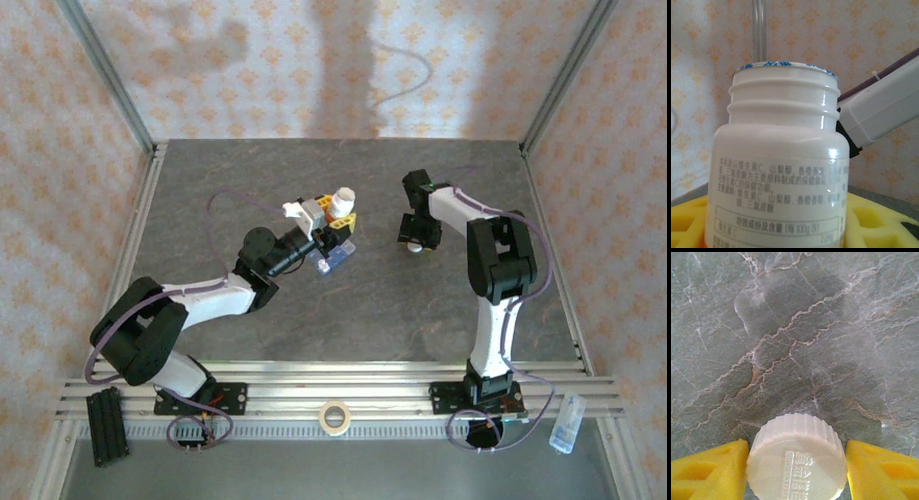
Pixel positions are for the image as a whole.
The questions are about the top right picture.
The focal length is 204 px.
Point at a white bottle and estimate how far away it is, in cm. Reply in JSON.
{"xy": [780, 155], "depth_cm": 5.3}
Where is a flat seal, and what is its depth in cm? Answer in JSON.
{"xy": [783, 64], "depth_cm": 5.9}
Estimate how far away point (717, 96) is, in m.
0.661
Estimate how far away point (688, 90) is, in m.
0.574
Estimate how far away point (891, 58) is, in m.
0.558
